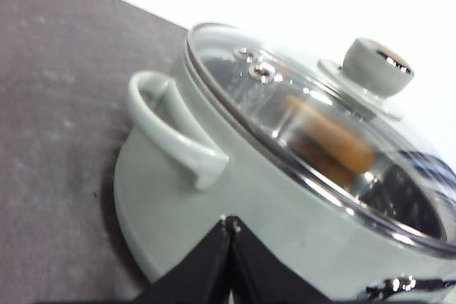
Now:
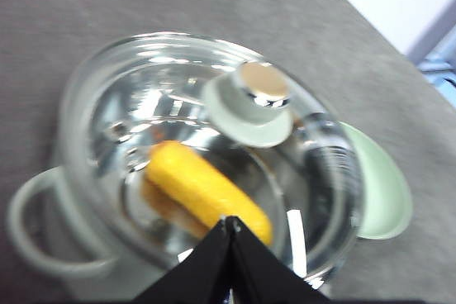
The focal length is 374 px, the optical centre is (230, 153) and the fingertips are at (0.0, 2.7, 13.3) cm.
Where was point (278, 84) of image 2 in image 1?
[402, 60]
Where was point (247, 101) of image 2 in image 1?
[378, 58]
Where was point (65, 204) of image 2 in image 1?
[177, 103]
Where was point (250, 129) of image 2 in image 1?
[369, 96]
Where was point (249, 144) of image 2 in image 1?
[370, 106]
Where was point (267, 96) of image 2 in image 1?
[396, 59]
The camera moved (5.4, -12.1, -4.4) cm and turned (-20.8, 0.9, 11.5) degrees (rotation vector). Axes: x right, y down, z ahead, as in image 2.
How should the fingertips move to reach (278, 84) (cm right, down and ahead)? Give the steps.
Same point in image 1: (402, 60)
Lens distortion: small
With the camera's turn undone = (402, 60) rotated by (20.8, -0.9, -11.5) degrees = (387, -146)
Disparity in y = -146 - 84 = -230 px
Pixels from centre = -146 - 153 = -299 px
Depth = (focal length × move down - pixels from centre × move ahead) / disparity = (374 × (-12.1) - (-299) × (-4.4)) / (-230) = (-4525.4 - 1315.6) / (-230) = -5841 / (-230) = 25.4 cm
Right of the camera = (x - centre x) × depth / focal length = (278 - 230) × 25.4 / 374 = 3.3 cm
Down from the camera = (y - centre y) × depth / focal length = (84 - 153) × 25.4 / 374 = -4.7 cm
Offset = (right, down, depth) - fingertips = (3.3, -4.7, 25.4) - (0.0, 2.7, 13.3) = (3.3, -7.4, 12.1) cm
If I closed now, would that point be between the fingertips? no
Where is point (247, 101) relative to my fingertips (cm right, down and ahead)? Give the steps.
Same point in image 1: (378, 58)
Lens distortion: small
With the camera's turn undone = (378, 58) rotated by (20.8, -0.9, -11.5) degrees = (359, -143)
Disparity in y = -143 - 101 = -244 px
Pixels from centre = -143 - 153 = -296 px
Depth = (focal length × move down - pixels from centre × move ahead) / disparity = (374 × (-12.1) - (-296) × (-4.4)) / (-244) = (-4525.4 - 1302.4) / (-244) = -5827.8 / (-244) = 23.9 cm
Right of the camera = (x - centre x) × depth / focal length = (247 - 230) × 23.9 / 374 = 1.1 cm
Down from the camera = (y - centre y) × depth / focal length = (101 - 153) × 23.9 / 374 = -3.3 cm
Offset = (right, down, depth) - fingertips = (1.1, -3.3, 23.9) - (0.0, 2.7, 13.3) = (1.1, -6.0, 10.6) cm
If I closed now, would that point be between the fingertips? no
